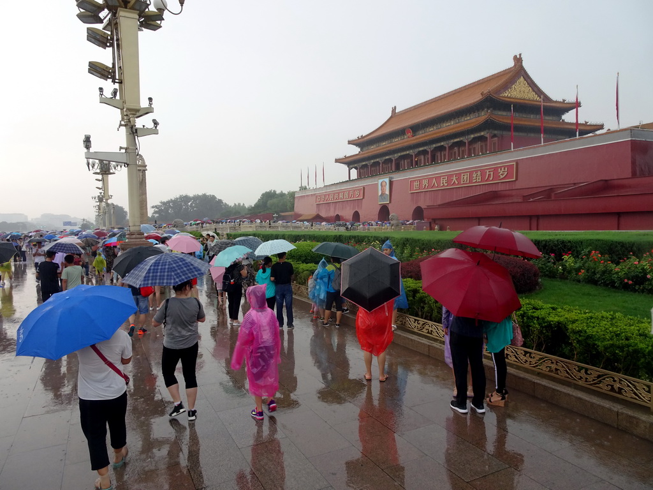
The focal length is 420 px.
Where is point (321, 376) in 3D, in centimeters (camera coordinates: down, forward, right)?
(145, 458, -6)

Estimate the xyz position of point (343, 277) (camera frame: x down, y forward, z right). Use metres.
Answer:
(0.33, 4.21, 0.17)

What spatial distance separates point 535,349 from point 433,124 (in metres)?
28.5

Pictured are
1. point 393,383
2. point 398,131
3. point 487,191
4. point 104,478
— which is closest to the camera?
point 104,478

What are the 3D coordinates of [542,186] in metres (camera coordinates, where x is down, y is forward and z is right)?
(-2.61, 18.61, 9.67)

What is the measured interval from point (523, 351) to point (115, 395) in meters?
3.66

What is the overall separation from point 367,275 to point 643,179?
1384 cm

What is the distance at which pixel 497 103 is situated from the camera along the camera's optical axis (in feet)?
83.5

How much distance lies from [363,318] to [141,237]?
7418mm

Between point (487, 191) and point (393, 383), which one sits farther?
point (487, 191)

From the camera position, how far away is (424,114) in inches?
1277

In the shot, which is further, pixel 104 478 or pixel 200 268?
pixel 200 268

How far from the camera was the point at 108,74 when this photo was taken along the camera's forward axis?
33.7ft

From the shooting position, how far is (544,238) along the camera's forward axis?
845 centimetres

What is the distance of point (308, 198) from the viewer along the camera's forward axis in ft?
142

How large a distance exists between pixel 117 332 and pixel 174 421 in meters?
1.19

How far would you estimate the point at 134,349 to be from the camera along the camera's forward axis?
18.5 feet

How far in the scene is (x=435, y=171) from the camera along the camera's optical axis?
25609 millimetres

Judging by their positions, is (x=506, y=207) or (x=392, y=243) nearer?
(x=392, y=243)

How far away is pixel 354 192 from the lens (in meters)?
34.8

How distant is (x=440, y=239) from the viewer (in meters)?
10.1

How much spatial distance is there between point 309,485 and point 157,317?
5.81 ft

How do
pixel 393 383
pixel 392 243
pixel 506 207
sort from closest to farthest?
pixel 393 383 → pixel 392 243 → pixel 506 207
